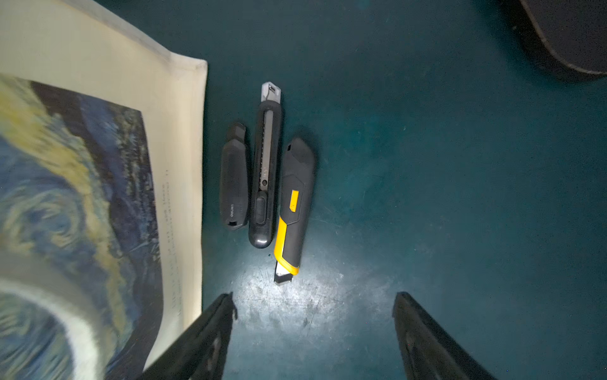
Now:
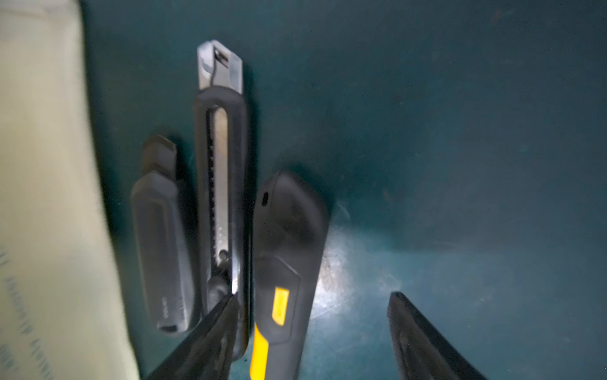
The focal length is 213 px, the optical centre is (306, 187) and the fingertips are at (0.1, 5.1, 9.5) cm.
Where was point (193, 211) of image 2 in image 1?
[250, 160]
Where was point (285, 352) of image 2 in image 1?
[295, 229]
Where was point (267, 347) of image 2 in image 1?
[286, 227]
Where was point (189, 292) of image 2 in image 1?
[245, 204]
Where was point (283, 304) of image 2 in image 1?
[295, 199]
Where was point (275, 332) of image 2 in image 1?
[290, 216]
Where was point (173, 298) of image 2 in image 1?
[236, 205]
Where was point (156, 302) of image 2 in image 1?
[227, 207]
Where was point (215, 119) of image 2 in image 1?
[267, 115]
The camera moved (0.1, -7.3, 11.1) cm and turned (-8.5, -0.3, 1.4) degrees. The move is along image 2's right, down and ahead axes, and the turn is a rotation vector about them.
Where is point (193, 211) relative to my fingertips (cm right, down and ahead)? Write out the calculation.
Match in image 1: (250, 160)
Lens distortion: small
Without the rotation = (250, 160) rotated by (8.5, 0.3, -1.4) degrees = (248, 129)
Disparity in y = 129 - 211 = -82 px
Pixels from centre = 129 - 187 = -58 px
Depth = (focal length × move down - pixels from centre × move ahead) / disparity = (213 × (-7.3) - (-58) × 11.1) / (-82) = (-1554.9 - (-643.8)) / (-82) = -911.1 / (-82) = 11.1 cm
Right of the camera = (x - centre x) × depth / focal length = (193 - 306) × 11.1 / 213 = -5.9 cm
Down from the camera = (y - centre y) × depth / focal length = (211 - 187) × 11.1 / 213 = 1.3 cm
From the fingertips = (right, down, depth) - fingertips = (-5.9, 1.3, 11.1) - (0.1, 5.1, 9.5) = (-6.0, -3.8, 1.6) cm
Between the fingers? no
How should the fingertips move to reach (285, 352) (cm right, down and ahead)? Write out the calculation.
Match in image 1: (295, 229)
Lens distortion: small
Without the rotation = (295, 229) rotated by (8.5, 0.3, -1.4) degrees = (297, 197)
Disparity in y = 197 - 352 = -155 px
Pixels from centre = 197 - 187 = 10 px
Depth = (focal length × move down - pixels from centre × move ahead) / disparity = (213 × (-7.3) - 10 × 11.1) / (-155) = (-1554.9 - 111) / (-155) = -1665.9 / (-155) = 10.7 cm
Right of the camera ≈ -1.1 cm
Down from the camera ≈ 7.8 cm
From the fingertips = (right, down, depth) - fingertips = (-1.1, 7.8, 10.7) - (0.1, 5.1, 9.5) = (-1.2, 2.7, 1.2) cm
Between the fingers? no
